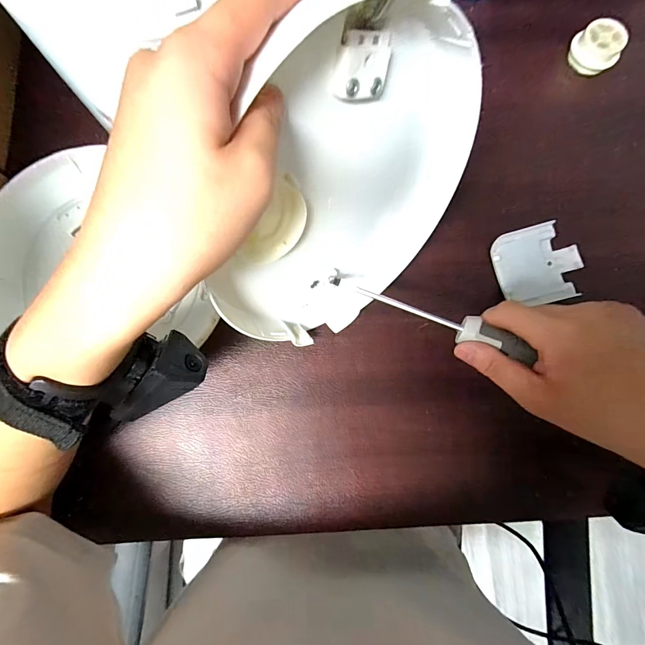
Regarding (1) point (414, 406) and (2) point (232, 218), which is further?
(1) point (414, 406)

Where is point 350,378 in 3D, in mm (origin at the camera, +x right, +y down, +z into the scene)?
(24, 52, 314)

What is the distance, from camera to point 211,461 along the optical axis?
0.291 m

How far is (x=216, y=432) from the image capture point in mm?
295

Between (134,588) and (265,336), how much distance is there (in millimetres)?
343

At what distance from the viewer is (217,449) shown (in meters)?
0.293

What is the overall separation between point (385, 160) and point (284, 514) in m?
0.296

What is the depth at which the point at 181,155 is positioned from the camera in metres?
0.118

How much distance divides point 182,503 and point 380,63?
1.108ft

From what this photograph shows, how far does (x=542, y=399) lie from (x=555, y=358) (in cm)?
2.8

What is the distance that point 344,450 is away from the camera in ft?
0.995

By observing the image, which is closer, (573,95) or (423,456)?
(423,456)

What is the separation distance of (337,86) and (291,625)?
13.08 inches

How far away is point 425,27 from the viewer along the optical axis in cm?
18.9

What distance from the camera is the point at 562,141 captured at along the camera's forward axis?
0.372 meters

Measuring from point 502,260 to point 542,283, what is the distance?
43mm

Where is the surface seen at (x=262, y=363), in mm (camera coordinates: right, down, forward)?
(-56, 38, 308)

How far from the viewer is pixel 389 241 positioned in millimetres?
308

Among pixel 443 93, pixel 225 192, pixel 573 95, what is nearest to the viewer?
pixel 225 192

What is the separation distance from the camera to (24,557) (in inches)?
7.31

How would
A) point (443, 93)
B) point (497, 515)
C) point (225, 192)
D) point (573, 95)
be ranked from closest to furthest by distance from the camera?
point (225, 192) < point (443, 93) < point (497, 515) < point (573, 95)

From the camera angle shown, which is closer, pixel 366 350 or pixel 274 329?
pixel 274 329

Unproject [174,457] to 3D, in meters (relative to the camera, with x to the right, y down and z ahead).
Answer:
(-0.129, 0.118, 0.287)
